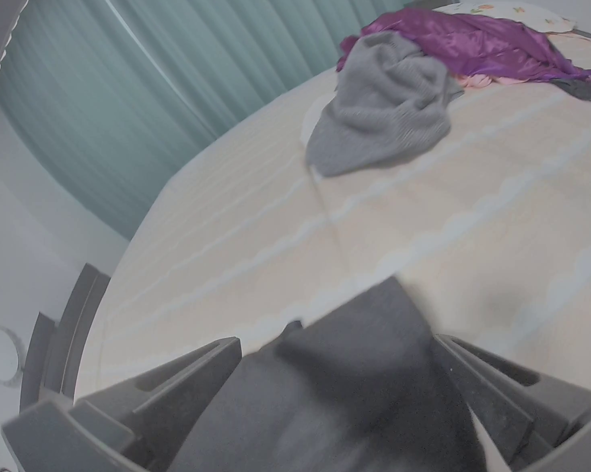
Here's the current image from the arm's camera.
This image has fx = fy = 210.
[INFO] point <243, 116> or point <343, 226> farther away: point <243, 116>
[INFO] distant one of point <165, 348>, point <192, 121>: point <192, 121>
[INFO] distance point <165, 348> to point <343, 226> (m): 0.27
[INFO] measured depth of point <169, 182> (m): 1.20
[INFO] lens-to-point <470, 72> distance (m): 0.19
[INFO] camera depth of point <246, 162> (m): 0.46
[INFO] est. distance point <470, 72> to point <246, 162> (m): 0.46
